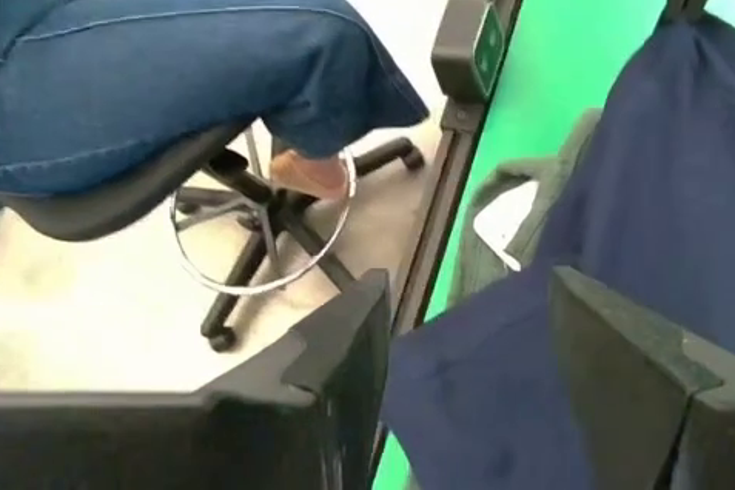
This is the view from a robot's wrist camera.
> Check whether the navy cloth at (732, 211) sits less than 4.5 cm away from the jaw tips.
No
